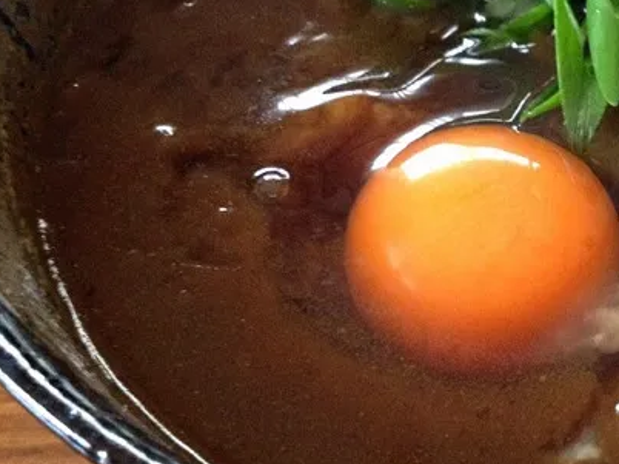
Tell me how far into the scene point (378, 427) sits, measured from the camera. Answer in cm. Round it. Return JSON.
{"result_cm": 25}

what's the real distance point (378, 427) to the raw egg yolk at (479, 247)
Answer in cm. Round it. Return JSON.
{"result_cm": 3}

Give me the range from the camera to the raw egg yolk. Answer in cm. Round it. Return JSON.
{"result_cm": 27}

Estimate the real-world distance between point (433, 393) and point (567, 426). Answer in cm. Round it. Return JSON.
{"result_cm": 2}

